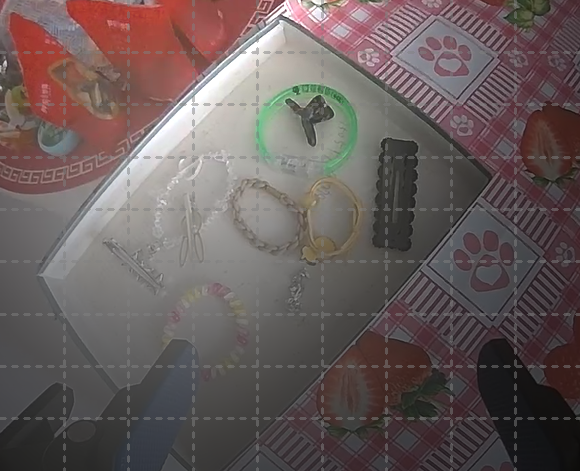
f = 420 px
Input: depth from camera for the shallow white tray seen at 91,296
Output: 31.9 cm
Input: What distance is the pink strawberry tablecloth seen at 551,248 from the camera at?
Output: 27.0 cm
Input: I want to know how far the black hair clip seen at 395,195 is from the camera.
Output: 28.8 cm
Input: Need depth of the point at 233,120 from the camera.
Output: 32.5 cm
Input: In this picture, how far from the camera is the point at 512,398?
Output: 8.5 cm
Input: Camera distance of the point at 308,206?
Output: 29.2 cm
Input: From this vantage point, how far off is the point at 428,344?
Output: 27.4 cm
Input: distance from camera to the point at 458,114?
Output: 30.4 cm
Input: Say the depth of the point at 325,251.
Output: 28.8 cm
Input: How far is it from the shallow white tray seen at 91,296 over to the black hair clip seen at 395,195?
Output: 25.6 cm
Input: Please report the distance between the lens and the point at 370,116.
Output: 30.5 cm
